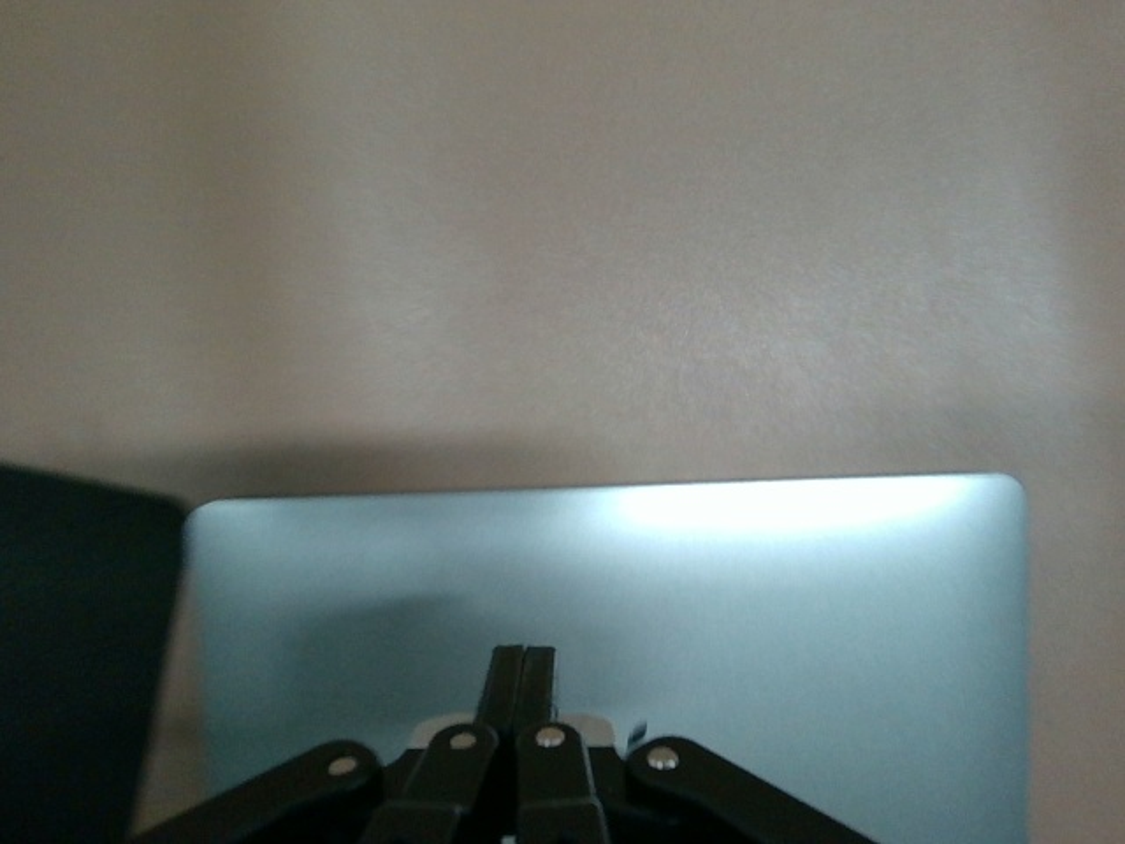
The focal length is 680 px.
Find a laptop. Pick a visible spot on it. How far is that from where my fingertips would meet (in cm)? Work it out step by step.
Where the fingertips would meet: at (525, 687), depth ≈ 16.4 cm
Laptop: at (827, 632), depth ≈ 24.9 cm
Ahead = object depth − fingertip depth = 24.9 − 16.4 = 8.5 cm
Right of the fingertips ≈ 10.6 cm
Down from the fingertips ≈ 1.2 cm
Total distance = √(ahead² + right² + down²) = √(8.5² + 10.6² + 1.2²) = 13.6 cm
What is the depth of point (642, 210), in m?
0.25
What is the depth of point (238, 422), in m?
0.24
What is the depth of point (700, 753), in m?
0.11
